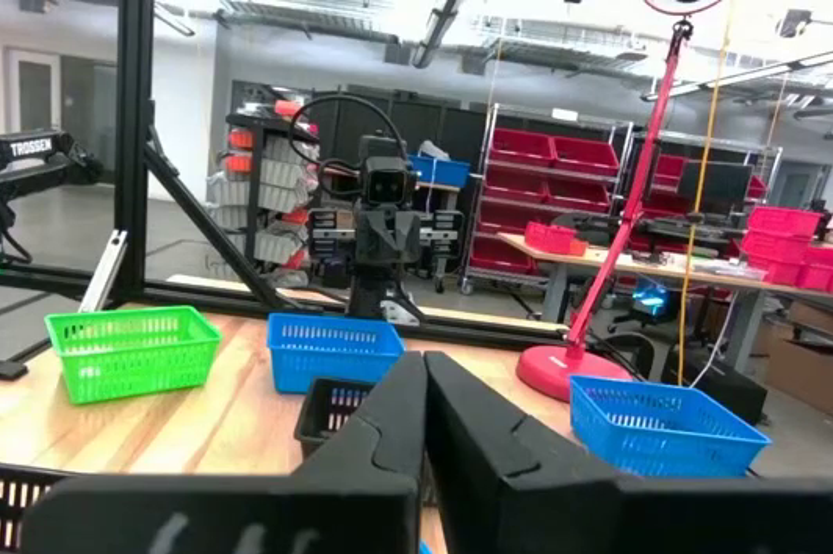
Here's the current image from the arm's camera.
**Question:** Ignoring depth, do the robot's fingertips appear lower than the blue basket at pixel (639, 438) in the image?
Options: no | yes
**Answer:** no

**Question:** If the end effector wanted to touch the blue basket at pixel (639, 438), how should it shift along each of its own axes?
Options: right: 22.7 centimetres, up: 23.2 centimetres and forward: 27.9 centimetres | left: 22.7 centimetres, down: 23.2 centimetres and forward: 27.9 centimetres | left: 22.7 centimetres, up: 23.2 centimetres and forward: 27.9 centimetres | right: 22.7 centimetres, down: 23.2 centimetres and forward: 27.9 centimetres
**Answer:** right: 22.7 centimetres, down: 23.2 centimetres and forward: 27.9 centimetres

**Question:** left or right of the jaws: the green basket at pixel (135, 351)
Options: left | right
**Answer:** left

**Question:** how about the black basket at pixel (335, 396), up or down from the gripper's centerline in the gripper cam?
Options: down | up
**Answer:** down

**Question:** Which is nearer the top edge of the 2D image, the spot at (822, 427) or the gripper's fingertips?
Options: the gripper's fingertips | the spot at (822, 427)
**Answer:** the gripper's fingertips

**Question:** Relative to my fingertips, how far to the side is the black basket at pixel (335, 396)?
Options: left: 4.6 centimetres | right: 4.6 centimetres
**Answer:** left: 4.6 centimetres

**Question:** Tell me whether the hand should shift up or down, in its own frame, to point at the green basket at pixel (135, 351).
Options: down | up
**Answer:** down

